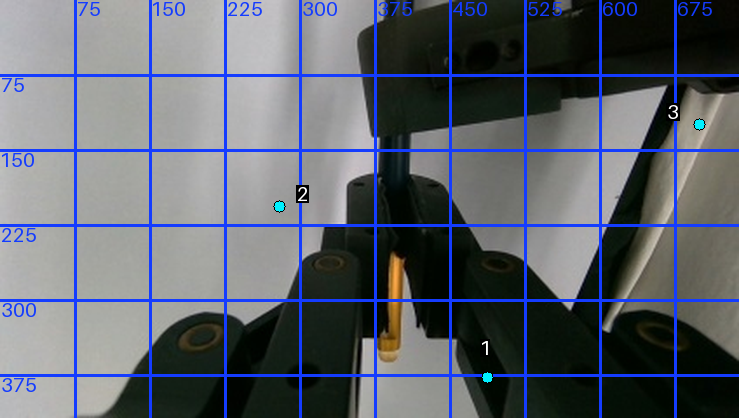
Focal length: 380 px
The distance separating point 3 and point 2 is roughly 0.222 meters.
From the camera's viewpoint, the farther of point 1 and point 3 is point 3.
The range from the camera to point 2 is 0.144 meters.
